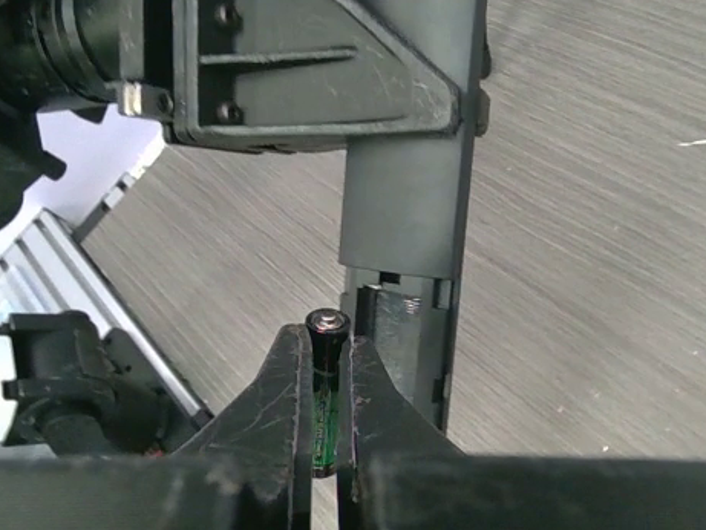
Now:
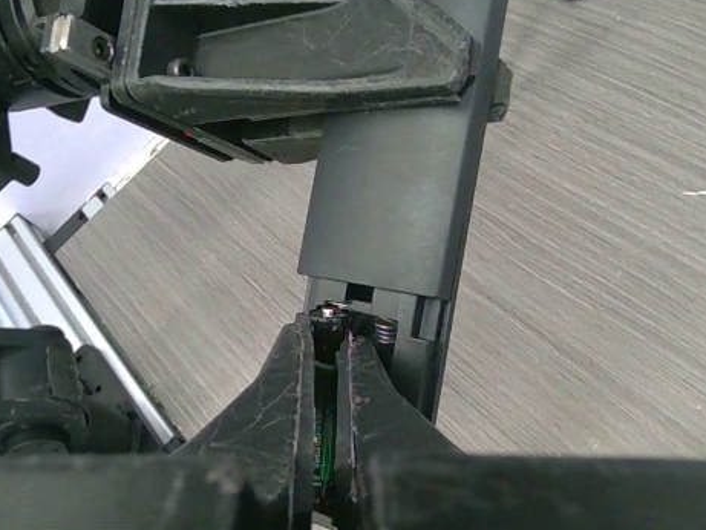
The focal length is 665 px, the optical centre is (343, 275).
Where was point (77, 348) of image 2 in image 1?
[105, 331]
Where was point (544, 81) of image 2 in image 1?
[538, 43]
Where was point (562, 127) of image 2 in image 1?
[557, 88]
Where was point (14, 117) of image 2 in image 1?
[42, 118]
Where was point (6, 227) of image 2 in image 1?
[35, 221]
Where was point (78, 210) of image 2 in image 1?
[101, 201]
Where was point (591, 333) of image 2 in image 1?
[590, 287]
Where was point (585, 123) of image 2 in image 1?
[580, 81]
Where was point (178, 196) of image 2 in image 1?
[192, 181]
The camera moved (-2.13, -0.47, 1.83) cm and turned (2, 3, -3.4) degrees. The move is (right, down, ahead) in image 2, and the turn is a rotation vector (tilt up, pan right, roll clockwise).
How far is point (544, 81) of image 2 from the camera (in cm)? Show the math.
Same point in image 1: (538, 43)
Lens distortion: small
Corrected for the turn = (538, 43) rotated by (-2, -3, 3.4) degrees = (511, 82)
Parallax in x = 511 − 544 = -33 px
Pixels from centre = 511 − 343 = 168 px
Depth = (focal length × move right − pixels from centre × move ahead) / parallax = (665 × (-2.13) − 168 × 1.83) / (-33) = (-1416.45 − 307.44) / (-33) = -1723.89 / (-33) = 52.2 cm
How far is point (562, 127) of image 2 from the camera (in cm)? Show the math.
Same point in image 1: (557, 88)
Lens distortion: small
Corrected for the turn = (557, 88) rotated by (-2, -3, 3.4) degrees = (527, 127)
Parallax in x = 527 − 562 = -35 px
Pixels from centre = 527 − 343 = 184 px
Depth = (focal length × move right − pixels from centre × move ahead) / parallax = (665 × (-2.13) − 184 × 1.83) / (-35) = (-1416.45 − 336.72) / (-35) = -1753.17 / (-35) = 50.1 cm
